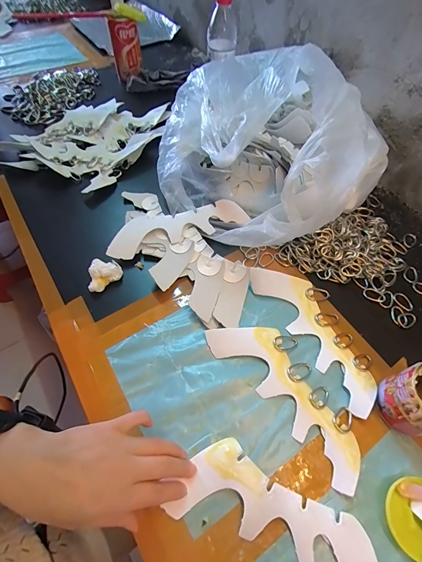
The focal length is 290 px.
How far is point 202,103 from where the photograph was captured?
46.0cm

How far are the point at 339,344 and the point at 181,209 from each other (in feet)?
0.999

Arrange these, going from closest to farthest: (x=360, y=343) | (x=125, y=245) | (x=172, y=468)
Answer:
(x=172, y=468) < (x=360, y=343) < (x=125, y=245)

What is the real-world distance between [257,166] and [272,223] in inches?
5.16

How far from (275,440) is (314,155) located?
346 mm

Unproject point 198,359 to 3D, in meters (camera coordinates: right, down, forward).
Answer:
(-0.015, 0.096, 0.357)

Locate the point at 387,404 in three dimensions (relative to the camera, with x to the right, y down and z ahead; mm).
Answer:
(192, 135, 317)

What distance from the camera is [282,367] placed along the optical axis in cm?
34.9

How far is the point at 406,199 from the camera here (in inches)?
20.20

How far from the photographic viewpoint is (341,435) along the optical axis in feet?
1.023

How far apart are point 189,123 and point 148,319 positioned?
1.100 ft

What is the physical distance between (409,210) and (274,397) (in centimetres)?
41.1

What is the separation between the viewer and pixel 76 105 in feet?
2.046

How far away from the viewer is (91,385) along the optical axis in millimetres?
339

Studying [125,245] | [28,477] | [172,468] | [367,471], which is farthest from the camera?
[125,245]

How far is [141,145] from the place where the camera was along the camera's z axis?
0.538 meters

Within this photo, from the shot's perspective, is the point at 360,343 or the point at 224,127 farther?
the point at 224,127

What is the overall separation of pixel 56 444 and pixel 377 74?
65.3 centimetres

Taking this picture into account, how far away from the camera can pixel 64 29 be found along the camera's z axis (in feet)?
2.808

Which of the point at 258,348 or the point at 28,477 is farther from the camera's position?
the point at 258,348

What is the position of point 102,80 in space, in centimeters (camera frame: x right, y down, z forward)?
(-25.5, -46.9, 68.0)

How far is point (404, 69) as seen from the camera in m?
0.432

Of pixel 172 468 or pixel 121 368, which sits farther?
pixel 121 368
